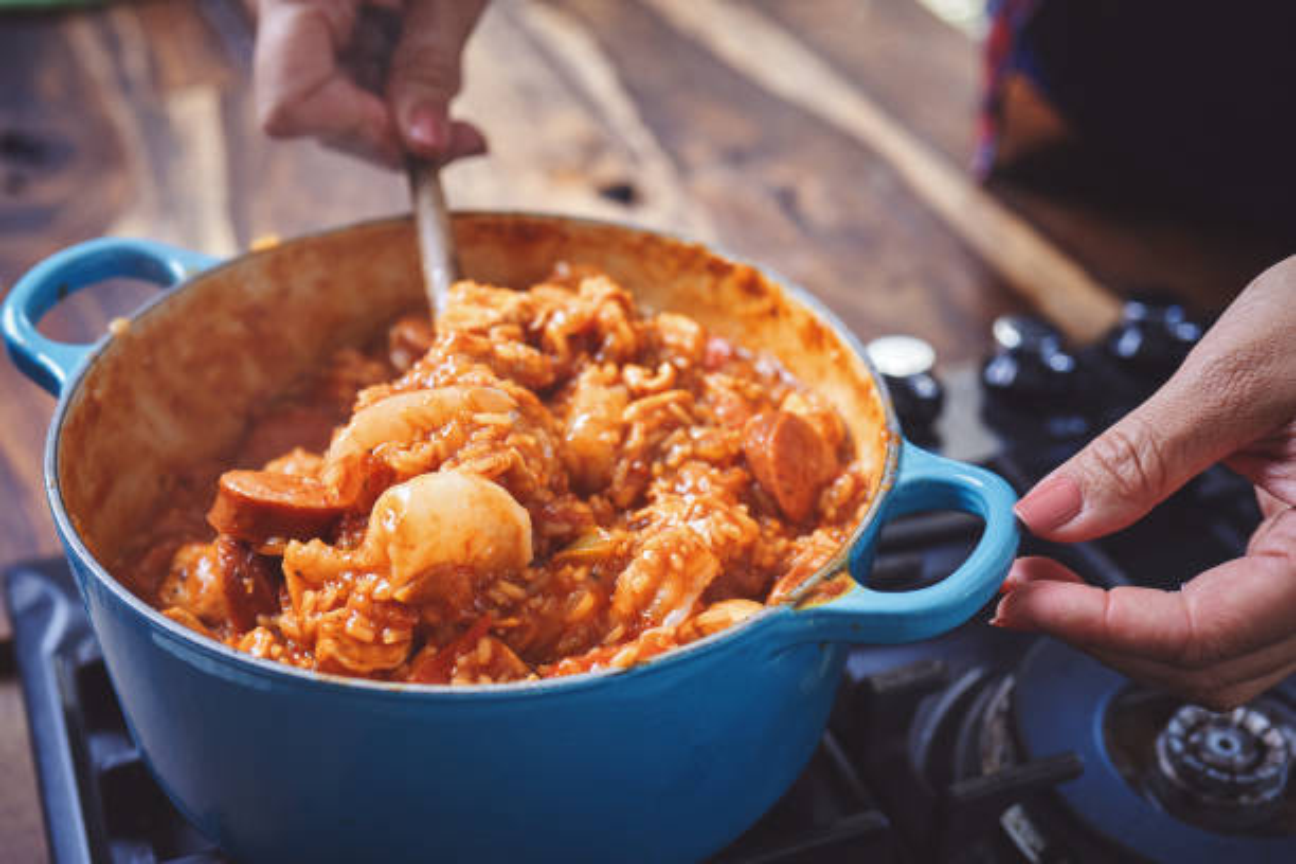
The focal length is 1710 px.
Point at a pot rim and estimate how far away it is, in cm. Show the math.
Location: (509, 687)
Endpoints: (58, 528), (890, 477)
Span in the image = √((890 - 58)² + (528 - 477)²) = 834 px
True span ≈ 20.9 cm
Distance = focal length × true span / span in the image = 1710 × 20.9 / 834 = 42.9 cm
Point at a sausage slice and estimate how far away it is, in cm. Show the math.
Location: (272, 507)
Endpoints: (212, 505), (342, 509)
Span in the image = √((342 - 212)² + (509 - 505)²) = 130 px
True span ≈ 3.8 cm
Distance = focal length × true span / span in the image = 1710 × 3.8 / 130 = 50.0 cm
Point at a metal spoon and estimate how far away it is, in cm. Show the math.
Location: (433, 234)
Endpoints: (422, 159), (439, 318)
Span in the image = √((439 - 422)² + (318 - 159)²) = 160 px
True span ≈ 5.7 cm
Distance = focal length × true span / span in the image = 1710 × 5.7 / 160 = 60.9 cm
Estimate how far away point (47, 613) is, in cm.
60.1
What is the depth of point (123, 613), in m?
0.445
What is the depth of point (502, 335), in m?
0.569
